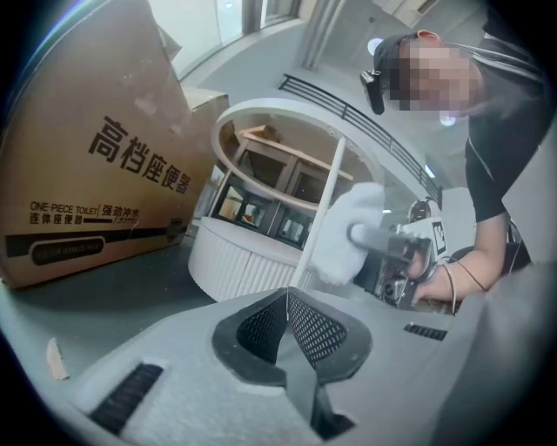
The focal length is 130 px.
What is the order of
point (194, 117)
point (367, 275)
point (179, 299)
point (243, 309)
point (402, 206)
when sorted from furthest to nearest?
point (402, 206), point (194, 117), point (179, 299), point (367, 275), point (243, 309)

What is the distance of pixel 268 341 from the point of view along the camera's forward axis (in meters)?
0.076

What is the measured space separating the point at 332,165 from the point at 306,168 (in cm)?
69.6

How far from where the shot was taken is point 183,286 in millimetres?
292

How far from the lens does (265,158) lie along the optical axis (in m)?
0.816

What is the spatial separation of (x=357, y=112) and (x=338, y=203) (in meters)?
3.890

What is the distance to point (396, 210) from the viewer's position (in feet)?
12.131

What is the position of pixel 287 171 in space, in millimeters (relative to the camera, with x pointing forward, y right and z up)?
(795, 34, 327)

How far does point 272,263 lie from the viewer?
23.6 centimetres

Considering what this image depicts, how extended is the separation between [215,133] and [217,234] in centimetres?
28.1

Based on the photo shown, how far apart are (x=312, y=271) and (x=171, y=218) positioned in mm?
523

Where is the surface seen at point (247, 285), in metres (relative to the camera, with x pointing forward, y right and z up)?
(0.227, -0.064, -0.115)

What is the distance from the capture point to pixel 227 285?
0.748 ft

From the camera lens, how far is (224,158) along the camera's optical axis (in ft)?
1.565

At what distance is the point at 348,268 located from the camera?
14.9 centimetres

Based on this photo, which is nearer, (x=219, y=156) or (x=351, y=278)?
(x=351, y=278)

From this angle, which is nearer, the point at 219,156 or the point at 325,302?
the point at 325,302

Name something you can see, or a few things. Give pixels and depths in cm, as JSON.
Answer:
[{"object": "slim white leg", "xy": [326, 202], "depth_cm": 16.8}, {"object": "cloth", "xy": [336, 248], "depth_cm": 15.3}]
